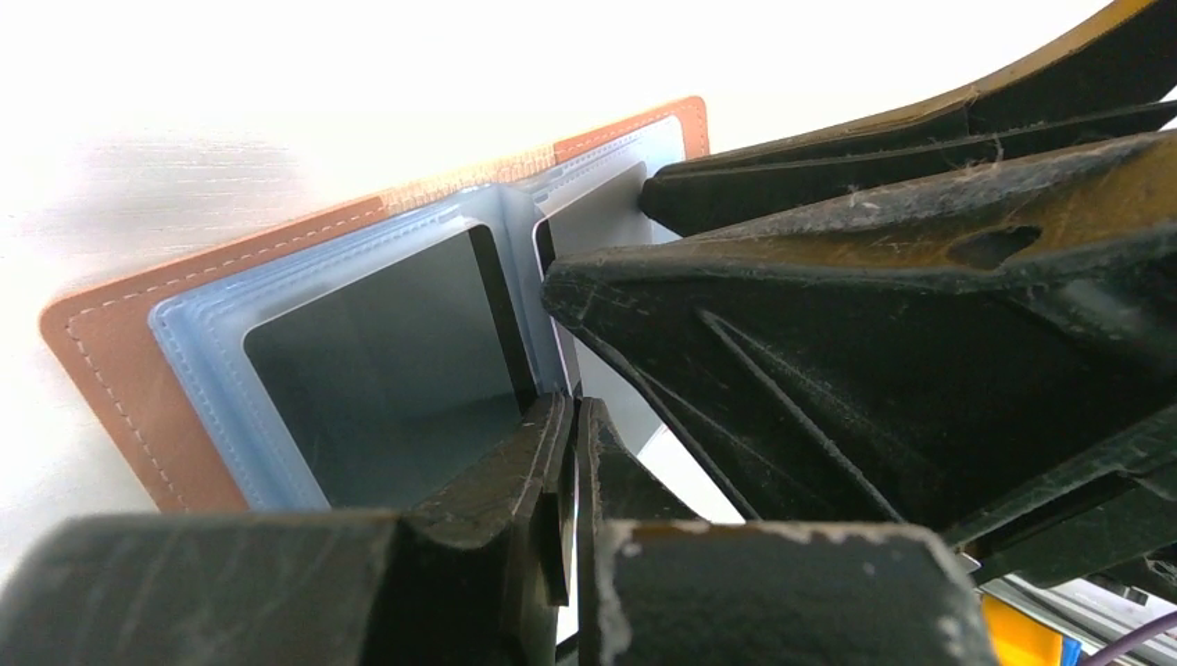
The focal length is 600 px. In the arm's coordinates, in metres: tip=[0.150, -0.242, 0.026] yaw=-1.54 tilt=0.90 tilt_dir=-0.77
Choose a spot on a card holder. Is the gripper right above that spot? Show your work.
Card holder: at (193, 416)
Going straight down, the gripper lands at: (577, 406)
Error right in the image ~ -0.078 m
Error up in the image ~ 0.016 m
Image right, in the arm's axes = (cos(yaw), sin(yaw)) = (cos(-1.54), sin(-1.54)) = (0.031, -1.000)
Image up, in the arm's axes = (-sin(yaw), cos(yaw)) = (1.000, 0.031)
Move = error right * image right + error up * image up = -0.078 * (0.031, -1.000) + 0.016 * (1.000, 0.031) = (0.014, 0.078) m
Target = tip + move = (0.150, -0.242) + (0.014, 0.078) = (0.164, -0.164) m
Length of the move = sqrt(0.014**2 + 0.078**2) = 0.079 m
Lined up (within 0.02 m)? 0.079 >= 0.02, so no
